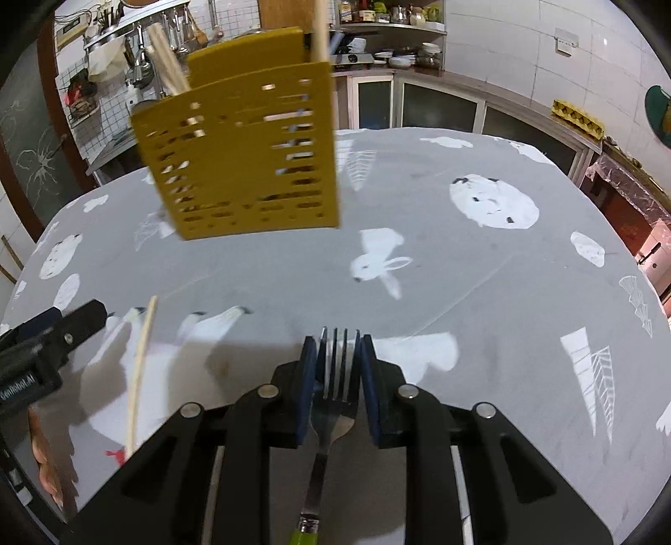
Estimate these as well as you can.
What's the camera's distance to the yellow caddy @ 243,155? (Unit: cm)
approximately 15.9 cm
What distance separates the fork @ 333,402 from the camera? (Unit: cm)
approximately 11.1 cm
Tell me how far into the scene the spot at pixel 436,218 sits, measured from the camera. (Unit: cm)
approximately 20.9 cm
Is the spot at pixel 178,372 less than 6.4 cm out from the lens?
no
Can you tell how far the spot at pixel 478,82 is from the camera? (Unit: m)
approximately 0.978 m
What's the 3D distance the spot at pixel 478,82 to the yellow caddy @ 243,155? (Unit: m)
approximately 1.547 m
